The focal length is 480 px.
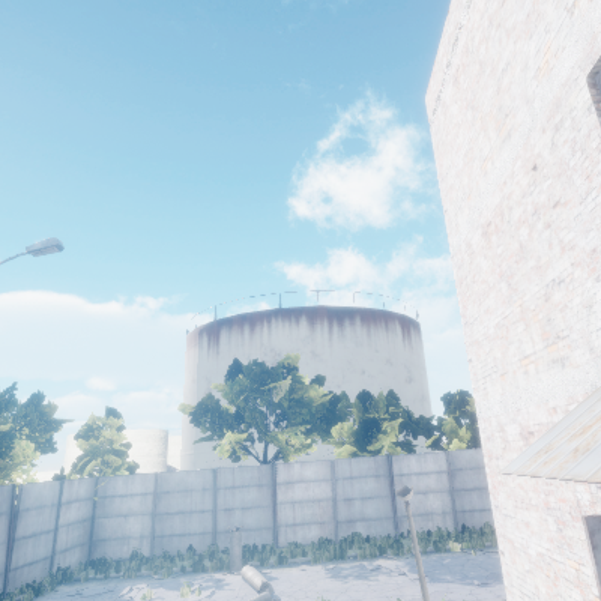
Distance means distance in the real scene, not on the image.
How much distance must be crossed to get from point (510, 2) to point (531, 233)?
3.46 meters

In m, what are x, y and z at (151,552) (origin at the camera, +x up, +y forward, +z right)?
(-11.70, 24.10, -6.83)

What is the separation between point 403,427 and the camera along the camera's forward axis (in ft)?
101

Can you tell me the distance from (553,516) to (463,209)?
224 inches

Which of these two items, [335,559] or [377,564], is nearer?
[377,564]

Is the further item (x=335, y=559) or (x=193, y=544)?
(x=193, y=544)

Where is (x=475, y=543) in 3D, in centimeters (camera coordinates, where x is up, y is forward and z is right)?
(-974, 1955, 718)

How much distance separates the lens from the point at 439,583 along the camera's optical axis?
1516cm

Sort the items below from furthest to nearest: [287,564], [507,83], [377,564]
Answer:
[287,564] > [377,564] > [507,83]

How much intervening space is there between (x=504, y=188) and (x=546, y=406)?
338 cm

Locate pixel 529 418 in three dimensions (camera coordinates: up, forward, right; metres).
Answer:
(-1.76, 7.10, 3.49)

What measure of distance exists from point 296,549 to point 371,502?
15.2 ft

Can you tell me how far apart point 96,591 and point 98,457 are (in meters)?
10.0

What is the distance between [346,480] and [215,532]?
21.8ft

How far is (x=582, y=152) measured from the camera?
5077mm

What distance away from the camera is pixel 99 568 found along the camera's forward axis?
846 inches

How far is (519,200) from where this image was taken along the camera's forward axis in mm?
6837

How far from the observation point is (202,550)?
2233 centimetres

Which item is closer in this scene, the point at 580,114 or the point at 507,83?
the point at 580,114

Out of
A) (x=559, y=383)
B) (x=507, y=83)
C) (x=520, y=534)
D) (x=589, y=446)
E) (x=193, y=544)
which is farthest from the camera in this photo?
(x=193, y=544)

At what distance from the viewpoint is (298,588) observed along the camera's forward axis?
16.3 m

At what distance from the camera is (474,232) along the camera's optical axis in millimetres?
8984

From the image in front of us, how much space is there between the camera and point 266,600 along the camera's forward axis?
14.5 metres
